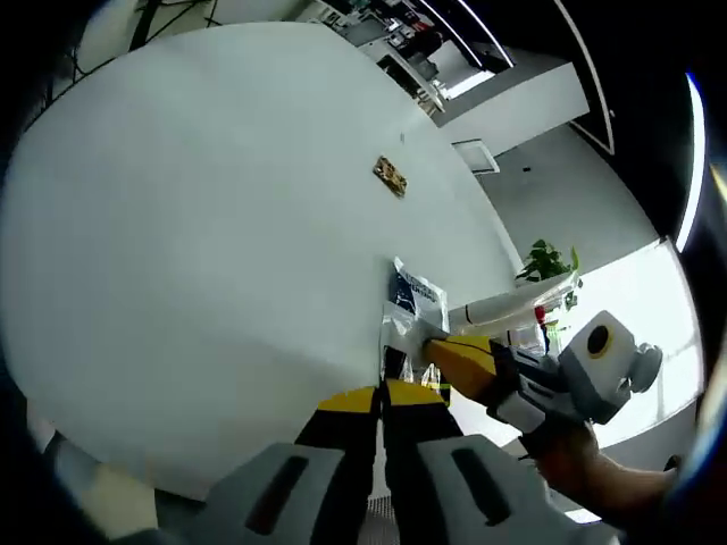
Can you tell how far the point at 537,210 is from the camera? A rough figure will do.
92 inches
What's the distance to the point at 496,134 from the camera position? A rough figure will do.
87 inches
closest to cam between the point at 300,216 and the point at 176,243?
the point at 176,243
For the log: distance between the point at 300,216 and the point at 496,134? A rough figure will do.
119 inches
please estimate depth for the point at 499,305
A rough figure will do.
10 inches
